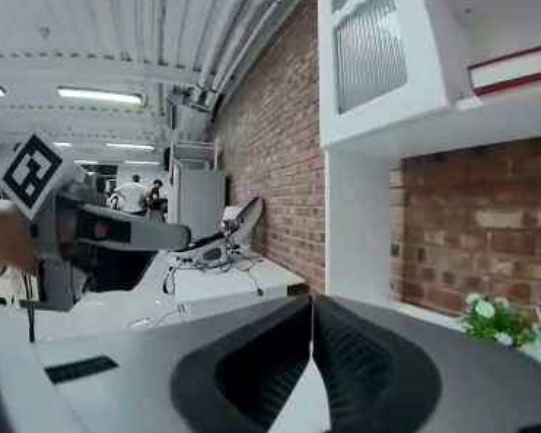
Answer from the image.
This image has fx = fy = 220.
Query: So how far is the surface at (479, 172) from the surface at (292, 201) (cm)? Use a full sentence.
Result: The 3D distance between the surface at (479, 172) and the surface at (292, 201) comes to 94 cm.
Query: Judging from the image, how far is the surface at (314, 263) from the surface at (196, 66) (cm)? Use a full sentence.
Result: A straight line from the surface at (314, 263) to the surface at (196, 66) would be 291 cm long.
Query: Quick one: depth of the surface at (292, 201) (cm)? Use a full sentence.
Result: The camera's distance to the surface at (292, 201) comes out to 124 cm.
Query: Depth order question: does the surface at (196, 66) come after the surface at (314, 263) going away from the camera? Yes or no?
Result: yes
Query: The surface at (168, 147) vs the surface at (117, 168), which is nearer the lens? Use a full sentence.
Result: Depth-wise, of the surface at (168, 147) and the surface at (117, 168), the nearer is the surface at (168, 147).
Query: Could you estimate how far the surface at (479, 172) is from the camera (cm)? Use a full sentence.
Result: The surface at (479, 172) sits 38 cm from the camera.
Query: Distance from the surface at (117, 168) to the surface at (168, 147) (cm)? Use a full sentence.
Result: The real-world distance between the surface at (168, 147) and the surface at (117, 168) is approximately 279 cm.
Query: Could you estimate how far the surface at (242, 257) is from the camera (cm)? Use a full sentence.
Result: From the viewpoint of this photo, the surface at (242, 257) is 159 cm away.
